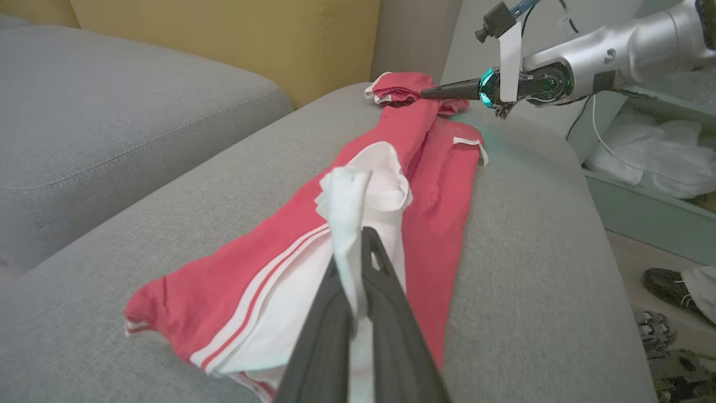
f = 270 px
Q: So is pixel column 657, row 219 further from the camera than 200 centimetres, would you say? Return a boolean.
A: false
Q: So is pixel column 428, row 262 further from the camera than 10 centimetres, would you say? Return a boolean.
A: true
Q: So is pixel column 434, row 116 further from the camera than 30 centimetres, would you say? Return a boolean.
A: true
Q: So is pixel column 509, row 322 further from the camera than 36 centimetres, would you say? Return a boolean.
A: false
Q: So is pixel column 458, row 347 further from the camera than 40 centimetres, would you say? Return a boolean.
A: false
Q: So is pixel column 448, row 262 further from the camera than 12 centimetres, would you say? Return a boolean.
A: true
